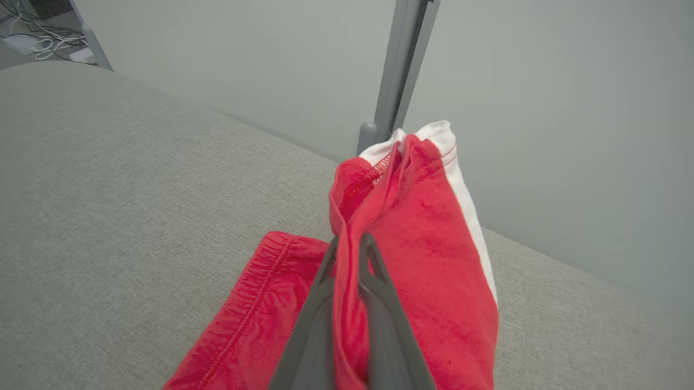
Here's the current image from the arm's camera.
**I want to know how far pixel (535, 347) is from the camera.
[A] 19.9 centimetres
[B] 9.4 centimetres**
A

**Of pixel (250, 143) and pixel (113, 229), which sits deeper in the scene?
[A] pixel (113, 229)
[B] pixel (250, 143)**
B

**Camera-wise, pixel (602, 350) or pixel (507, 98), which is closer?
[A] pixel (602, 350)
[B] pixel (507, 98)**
A

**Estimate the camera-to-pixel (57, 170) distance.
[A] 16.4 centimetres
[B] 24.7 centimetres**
B

